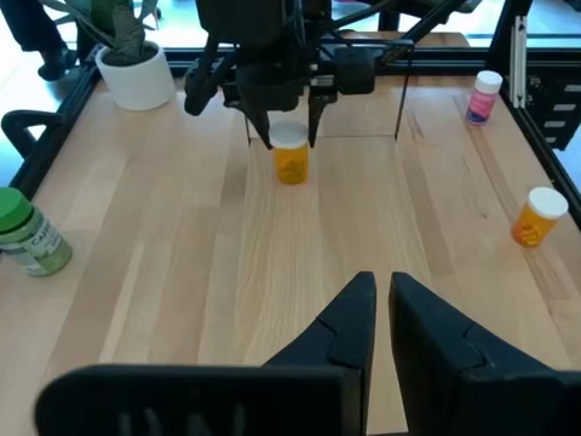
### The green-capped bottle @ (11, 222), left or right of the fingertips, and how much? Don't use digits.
thirty-four centimetres to the left

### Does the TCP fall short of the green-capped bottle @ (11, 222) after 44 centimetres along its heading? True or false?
false

